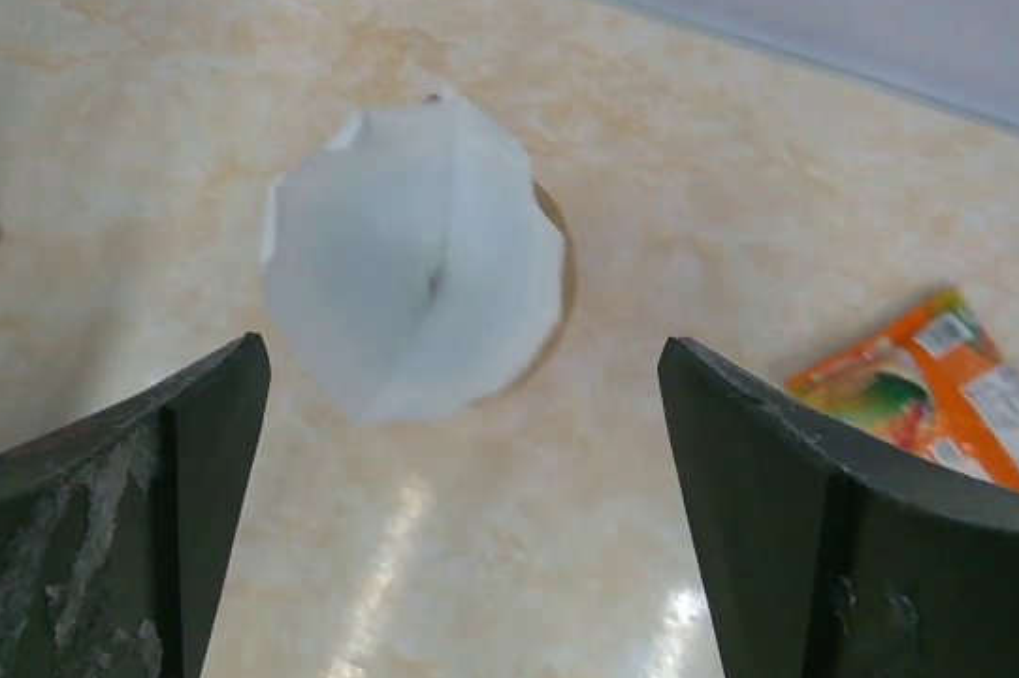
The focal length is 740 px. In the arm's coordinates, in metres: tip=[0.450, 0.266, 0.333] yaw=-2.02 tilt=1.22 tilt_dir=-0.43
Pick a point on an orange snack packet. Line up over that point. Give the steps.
Orange snack packet: pixel (927, 387)
Going straight down, the gripper lands at: (486, 461)
Error right in the image ≈ 0.248 m
Error up in the image ≈ 0.038 m
Image right, in the arm's axes = (cos(yaw), sin(yaw)) = (cos(-2.02), sin(-2.02)) = (-0.434, -0.901)
Image up, in the arm's axes = (-sin(yaw), cos(yaw)) = (0.901, -0.434)
Move = error right × image right + error up × image up = 0.248 × (-0.434, -0.901) + 0.038 × (0.901, -0.434) = (-0.073, -0.240) m
New position = tip + move = (0.450, 0.266) + (-0.073, -0.240) = (0.377, 0.026) m
Length of the move = √((-0.073)² + (-0.240)²) = 0.251 m
Lined up already (within 0.02 m)? 0.251 ≥ 0.02, so no
